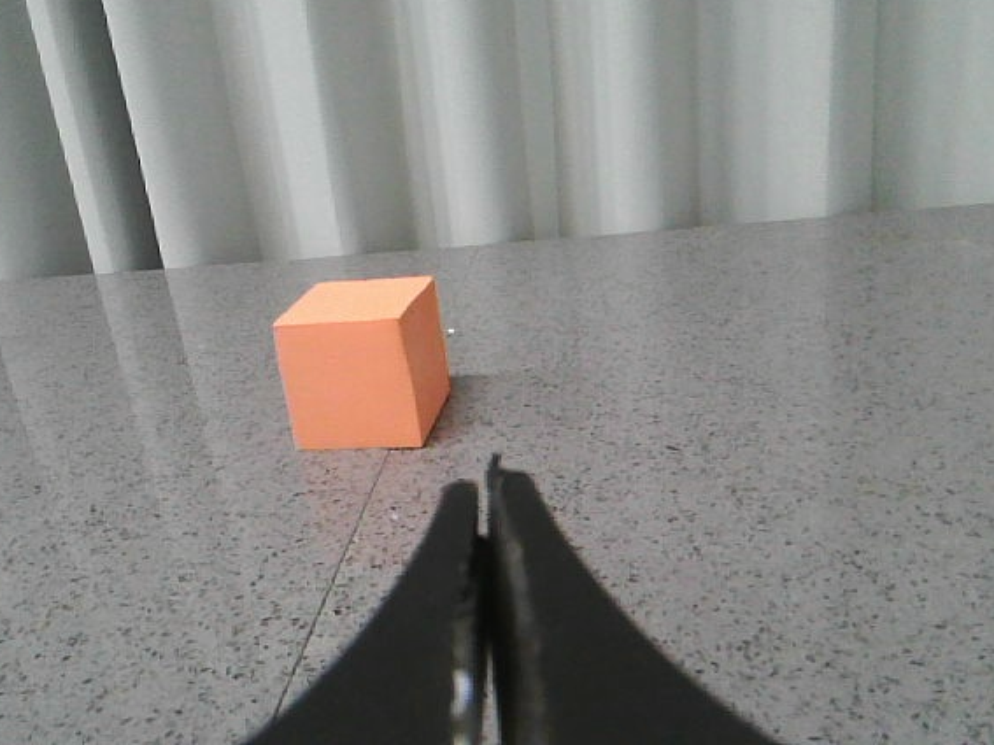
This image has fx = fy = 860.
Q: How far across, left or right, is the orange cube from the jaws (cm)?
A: Left: 5cm
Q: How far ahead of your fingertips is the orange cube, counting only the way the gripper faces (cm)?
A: ~24cm
